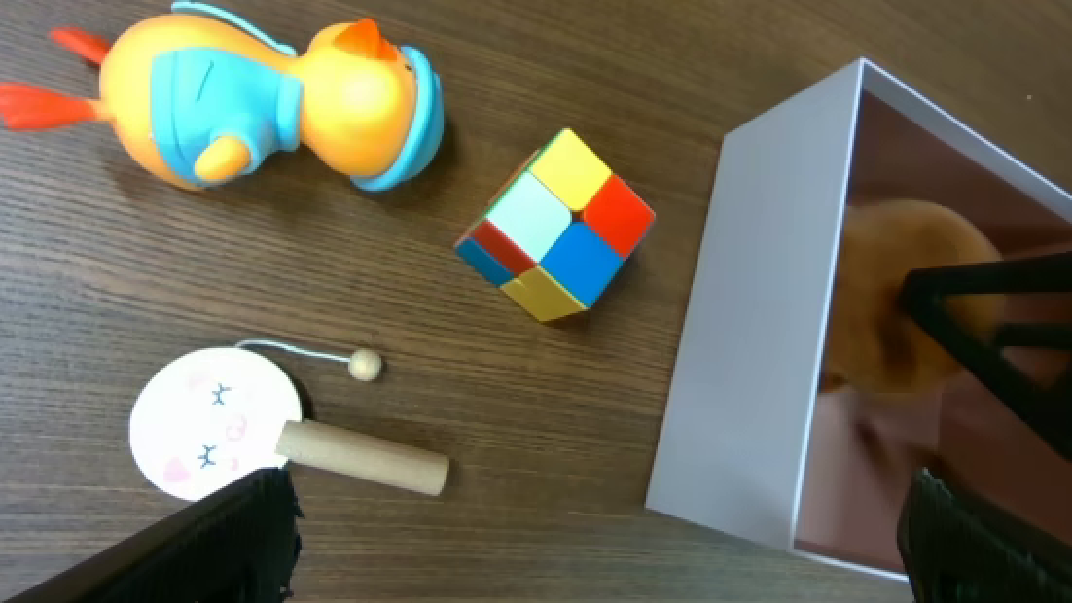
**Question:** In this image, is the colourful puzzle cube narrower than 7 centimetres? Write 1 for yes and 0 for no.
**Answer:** 1

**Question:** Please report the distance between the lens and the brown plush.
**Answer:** 27.3 centimetres

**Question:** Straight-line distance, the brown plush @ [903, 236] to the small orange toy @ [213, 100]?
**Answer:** 26.4 centimetres

